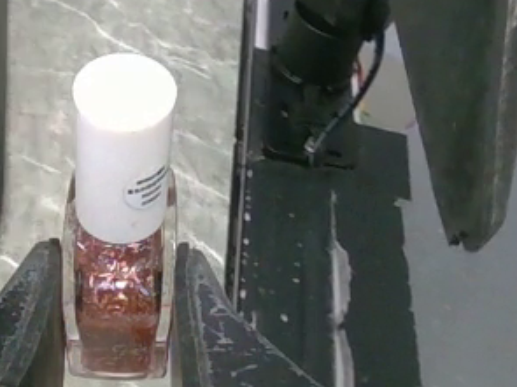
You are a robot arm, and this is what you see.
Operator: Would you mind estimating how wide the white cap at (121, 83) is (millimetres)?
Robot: 14
